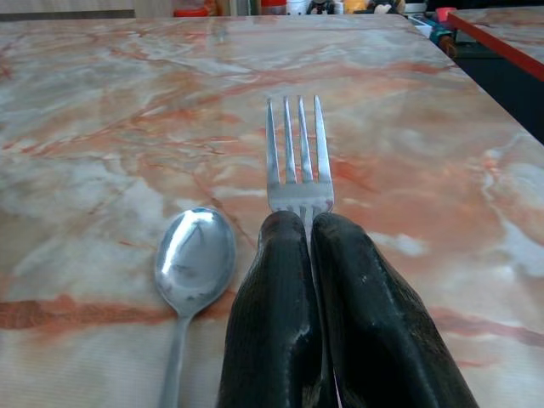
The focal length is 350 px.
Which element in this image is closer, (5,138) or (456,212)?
(456,212)

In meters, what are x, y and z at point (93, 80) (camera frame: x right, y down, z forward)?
(-0.220, -0.153, 0.421)

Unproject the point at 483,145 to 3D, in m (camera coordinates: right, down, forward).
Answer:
(0.164, -0.046, 0.266)

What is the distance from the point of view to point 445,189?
22.3 cm

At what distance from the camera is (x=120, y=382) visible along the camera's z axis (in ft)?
0.44

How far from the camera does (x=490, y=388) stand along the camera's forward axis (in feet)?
0.41

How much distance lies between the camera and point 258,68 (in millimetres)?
436

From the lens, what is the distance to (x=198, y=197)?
0.23 meters

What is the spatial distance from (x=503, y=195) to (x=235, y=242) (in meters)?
0.17

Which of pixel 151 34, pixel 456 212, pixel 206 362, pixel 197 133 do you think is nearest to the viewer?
pixel 206 362

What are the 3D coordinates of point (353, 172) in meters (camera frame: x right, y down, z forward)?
(0.057, -0.022, 0.241)

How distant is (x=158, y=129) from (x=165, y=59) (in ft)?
0.74

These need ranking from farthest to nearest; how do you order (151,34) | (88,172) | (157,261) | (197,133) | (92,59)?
(151,34) → (92,59) → (197,133) → (88,172) → (157,261)

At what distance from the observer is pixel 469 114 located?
0.31 m

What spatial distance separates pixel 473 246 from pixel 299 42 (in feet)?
1.46

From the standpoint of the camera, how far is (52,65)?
1.579 ft

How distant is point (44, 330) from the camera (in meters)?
0.15

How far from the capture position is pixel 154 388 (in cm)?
13.1

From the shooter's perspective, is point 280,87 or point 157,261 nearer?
point 157,261

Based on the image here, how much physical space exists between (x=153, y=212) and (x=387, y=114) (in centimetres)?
22.4

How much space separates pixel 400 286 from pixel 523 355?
0.11 metres

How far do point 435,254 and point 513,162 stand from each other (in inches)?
4.92

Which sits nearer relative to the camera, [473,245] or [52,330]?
[52,330]
